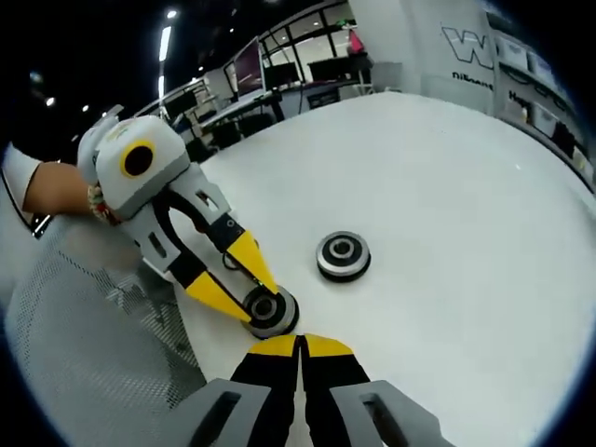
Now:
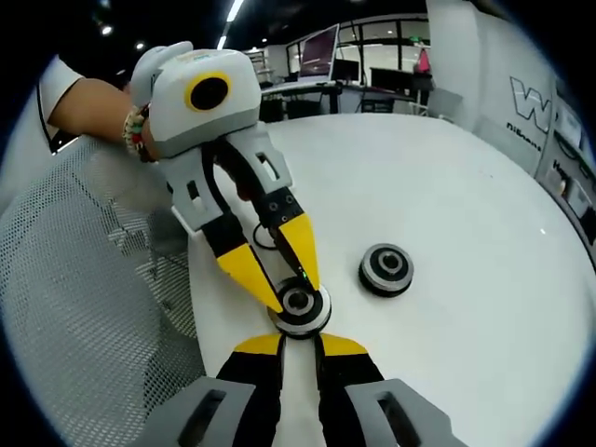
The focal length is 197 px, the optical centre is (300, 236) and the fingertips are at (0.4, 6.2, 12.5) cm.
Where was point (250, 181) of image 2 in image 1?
[197, 217]
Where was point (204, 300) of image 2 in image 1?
[196, 330]
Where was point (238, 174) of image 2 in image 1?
[189, 213]
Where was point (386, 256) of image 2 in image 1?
[337, 244]
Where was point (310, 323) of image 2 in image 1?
[279, 323]
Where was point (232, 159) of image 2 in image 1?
[177, 202]
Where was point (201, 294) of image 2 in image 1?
[193, 326]
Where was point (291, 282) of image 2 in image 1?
[256, 293]
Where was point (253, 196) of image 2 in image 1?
[204, 229]
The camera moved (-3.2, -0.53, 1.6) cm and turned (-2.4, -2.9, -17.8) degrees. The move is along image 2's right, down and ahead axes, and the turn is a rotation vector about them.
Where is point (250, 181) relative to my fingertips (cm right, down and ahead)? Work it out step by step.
Same point in image 1: (197, 217)
Lens distortion: too large to triangulate
Depth by eye ≈ 13.4 cm
Right of the camera ≈ -3.6 cm
Down from the camera ≈ -4.0 cm
From the fingertips = (right, down, depth) - fingertips = (-3.6, -4.0, 13.4) - (0.4, 6.2, 12.5) = (-4.0, -10.2, 0.9) cm
Between the fingers? no
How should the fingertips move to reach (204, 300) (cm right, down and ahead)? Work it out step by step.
Same point in image 1: (196, 330)
Lens distortion: too large to triangulate
Depth by eye ≈ 14.5 cm
Right of the camera ≈ -8.0 cm
Down from the camera ≈ 5.3 cm
From the fingertips = (right, down, depth) - fingertips = (-8.0, 5.3, 14.5) - (0.4, 6.2, 12.5) = (-8.4, -0.9, 2.0) cm
Between the fingers? no
